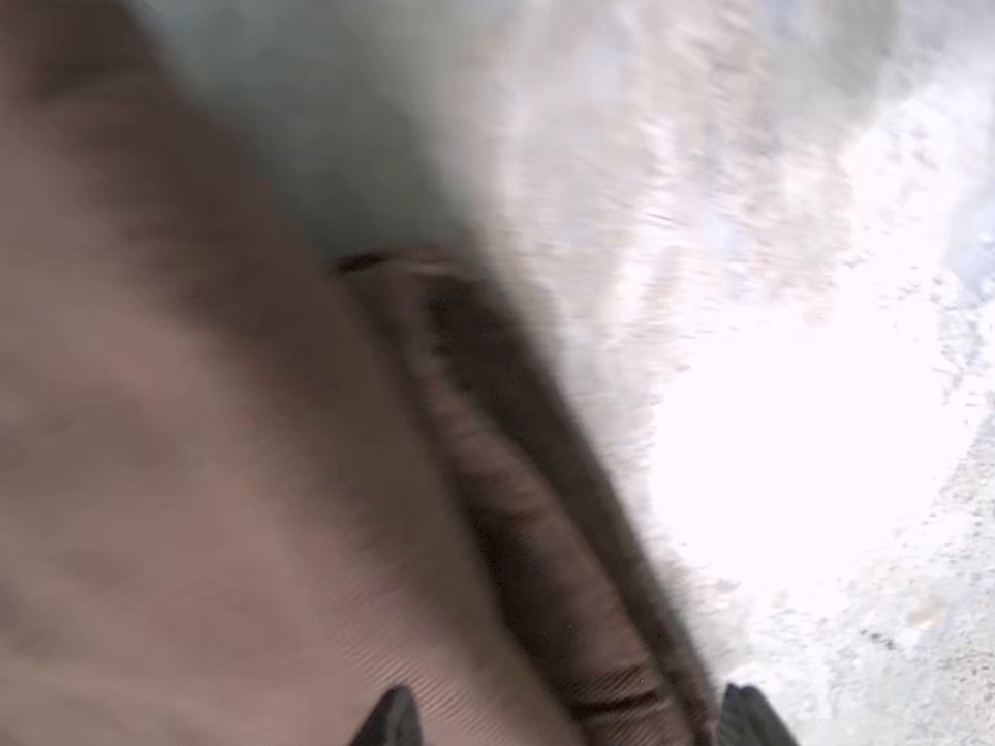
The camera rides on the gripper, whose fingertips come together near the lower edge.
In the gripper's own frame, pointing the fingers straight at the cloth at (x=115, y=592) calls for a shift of 106 mm to the left and 41 mm down.
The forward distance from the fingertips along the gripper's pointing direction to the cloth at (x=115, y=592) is 62 mm.
